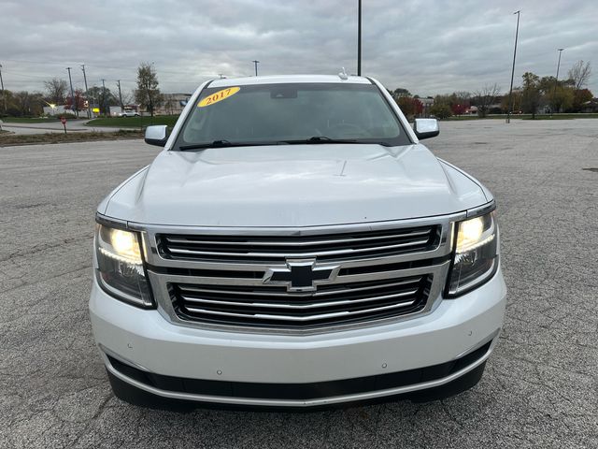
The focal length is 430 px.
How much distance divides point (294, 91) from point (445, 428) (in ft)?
8.86

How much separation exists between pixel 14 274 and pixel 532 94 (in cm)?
7936

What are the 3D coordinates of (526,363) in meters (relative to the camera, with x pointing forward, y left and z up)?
(2.71, -1.42, -0.87)

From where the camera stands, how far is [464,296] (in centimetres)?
190

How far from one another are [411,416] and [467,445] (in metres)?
0.29

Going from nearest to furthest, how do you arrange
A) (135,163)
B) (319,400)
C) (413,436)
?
(319,400)
(413,436)
(135,163)

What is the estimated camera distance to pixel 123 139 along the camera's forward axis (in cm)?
2780

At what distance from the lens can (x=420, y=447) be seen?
6.76 feet

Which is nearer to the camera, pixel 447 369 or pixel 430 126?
pixel 447 369

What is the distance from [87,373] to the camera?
2.69m

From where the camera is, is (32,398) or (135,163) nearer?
(32,398)

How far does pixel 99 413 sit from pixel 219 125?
6.85 ft

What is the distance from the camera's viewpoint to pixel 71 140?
25547 millimetres

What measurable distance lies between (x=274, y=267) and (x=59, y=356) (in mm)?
2012

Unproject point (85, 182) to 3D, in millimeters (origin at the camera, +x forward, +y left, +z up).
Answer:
(9734, 4788, 932)

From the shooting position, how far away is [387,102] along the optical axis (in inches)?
143

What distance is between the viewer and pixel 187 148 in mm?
3062

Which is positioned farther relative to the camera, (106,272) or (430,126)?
(430,126)

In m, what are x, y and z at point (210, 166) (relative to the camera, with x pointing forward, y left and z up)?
(2.43, 0.49, 0.32)

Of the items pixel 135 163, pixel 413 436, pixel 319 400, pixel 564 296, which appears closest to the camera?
pixel 319 400

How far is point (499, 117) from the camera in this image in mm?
76562

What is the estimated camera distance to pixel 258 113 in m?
3.40

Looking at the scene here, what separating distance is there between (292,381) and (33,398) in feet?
5.57
